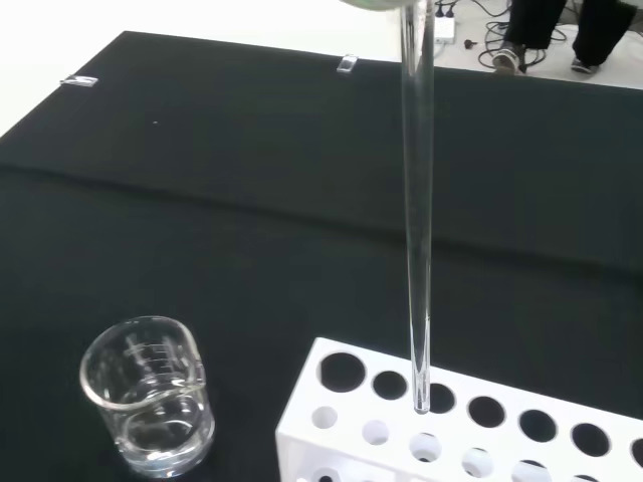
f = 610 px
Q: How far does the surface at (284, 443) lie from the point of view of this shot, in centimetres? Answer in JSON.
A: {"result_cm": 35.6}
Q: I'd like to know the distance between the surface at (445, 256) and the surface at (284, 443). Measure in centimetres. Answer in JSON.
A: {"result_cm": 28.1}
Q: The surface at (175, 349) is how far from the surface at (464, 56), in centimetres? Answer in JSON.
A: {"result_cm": 241.8}
